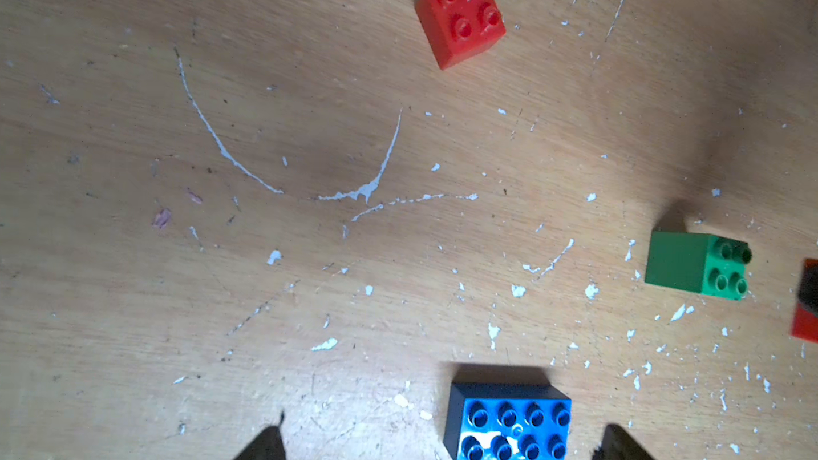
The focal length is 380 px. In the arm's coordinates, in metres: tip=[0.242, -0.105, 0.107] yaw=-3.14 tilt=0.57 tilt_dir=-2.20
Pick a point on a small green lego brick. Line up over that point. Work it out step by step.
Small green lego brick: at (696, 263)
Going straight down, the gripper lands at: (358, 330)
Error right in the image ≈ 0.183 m
Error up in the image ≈ 0.028 m
Image right, in the arm's axes = (cos(yaw), sin(yaw)) = (cos(-3.14), sin(-3.14)) = (-1.000, -0.002)
Image up, in the arm's axes = (-sin(yaw), cos(yaw)) = (0.002, -1.000)
Move = error right × image right + error up × image up = 0.183 × (-1.000, -0.002) + 0.028 × (0.002, -1.000) = (-0.183, -0.028) m
New position = tip + move = (0.242, -0.105) + (-0.183, -0.028) = (0.059, -0.133) m
Distance to move = √((-0.183)² + (-0.028)²) = 0.185 m
Lined up before the move (within 0.02 m)? 0.185 ≥ 0.02, so no
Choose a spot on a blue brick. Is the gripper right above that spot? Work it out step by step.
Blue brick: at (506, 420)
Going straight down, the gripper lands at: (358, 330)
Error right in the image ≈ 0.072 m
Error up in the image ≈ -0.045 m
Image right, in the arm's axes = (cos(yaw), sin(yaw)) = (cos(-3.14), sin(-3.14)) = (-1.000, -0.002)
Image up, in the arm's axes = (-sin(yaw), cos(yaw)) = (0.002, -1.000)
Move = error right × image right + error up × image up = 0.072 × (-1.000, -0.002) + (-0.045) × (0.002, -1.000) = (-0.072, 0.045) m
New position = tip + move = (0.242, -0.105) + (-0.072, 0.045) = (0.170, -0.060) m
Distance to move = √((-0.072)² + 0.045²) = 0.085 m
Lined up (within 0.02 m)? 0.085 ≥ 0.02, so no
